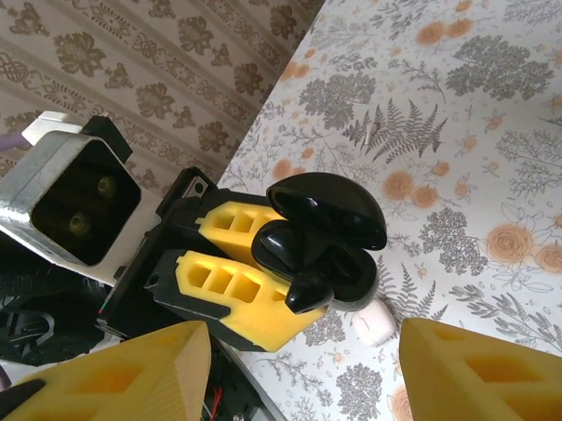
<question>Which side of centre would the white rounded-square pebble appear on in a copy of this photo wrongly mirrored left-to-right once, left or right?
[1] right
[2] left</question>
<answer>2</answer>
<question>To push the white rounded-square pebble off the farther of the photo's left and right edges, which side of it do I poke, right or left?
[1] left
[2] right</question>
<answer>2</answer>
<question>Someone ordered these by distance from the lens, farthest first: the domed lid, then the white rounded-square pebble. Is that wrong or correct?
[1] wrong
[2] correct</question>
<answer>1</answer>
